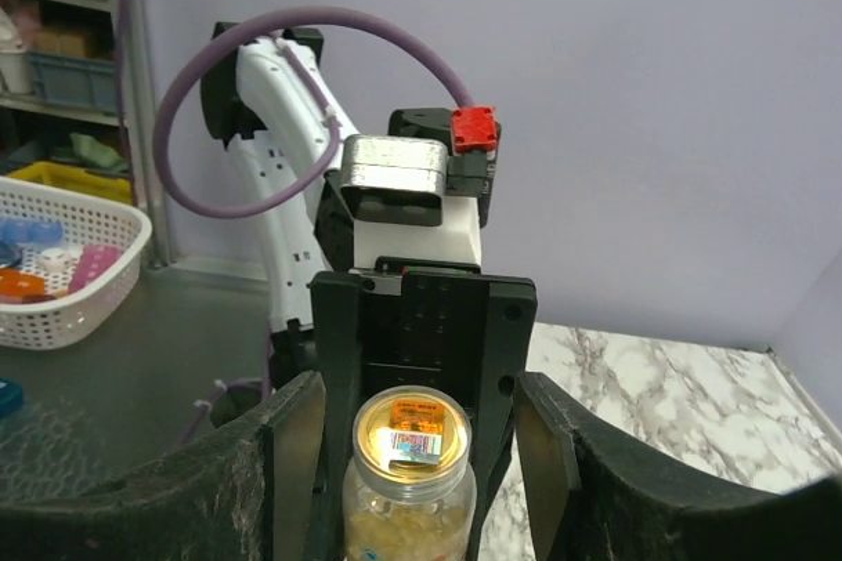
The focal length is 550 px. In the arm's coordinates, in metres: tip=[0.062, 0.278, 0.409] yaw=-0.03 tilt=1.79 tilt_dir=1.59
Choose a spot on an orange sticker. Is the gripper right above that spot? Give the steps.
Orange sticker: pixel (409, 415)
Spot straight below the gripper: (396, 474)
Offset right in the picture ~ 0.002 m
Offset up in the picture ~ 0.020 m
Picture right, in the arm's axes = (cos(yaw), sin(yaw)) = (cos(-0.03), sin(-0.03)) = (1.000, -0.030)
Picture up, in the arm's axes = (-sin(yaw), cos(yaw)) = (0.030, 1.000)
Move = offset right * picture right + offset up * picture up = 0.002 * (1.000, -0.030) + 0.020 * (0.030, 1.000) = (0.003, 0.020) m
Goal = tip + move = (0.062, 0.278) + (0.003, 0.020) = (0.065, 0.298) m
Length of the move = sqrt(0.003**2 + 0.020**2) = 0.02022 m
Lined up (within 0.02 m)? 0.02022 >= 0.02, so no
